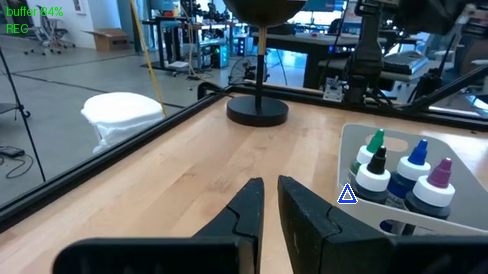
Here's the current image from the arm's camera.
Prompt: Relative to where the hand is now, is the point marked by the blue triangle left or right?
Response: From what I can see, right.

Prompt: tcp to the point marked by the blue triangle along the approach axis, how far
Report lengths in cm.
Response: 10.6 cm from the fingertips.

